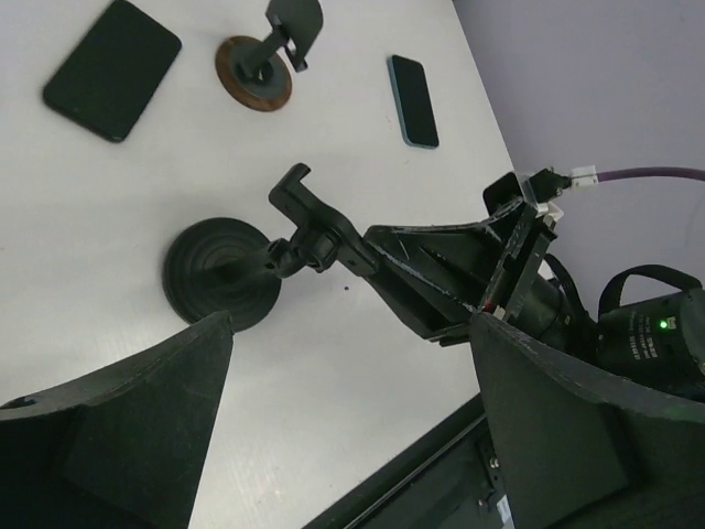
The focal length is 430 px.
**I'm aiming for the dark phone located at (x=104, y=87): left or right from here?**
Left.

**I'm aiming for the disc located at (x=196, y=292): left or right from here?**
Left.

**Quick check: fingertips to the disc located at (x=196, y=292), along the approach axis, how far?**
15.6 cm.

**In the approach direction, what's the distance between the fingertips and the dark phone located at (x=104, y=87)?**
29.7 cm.

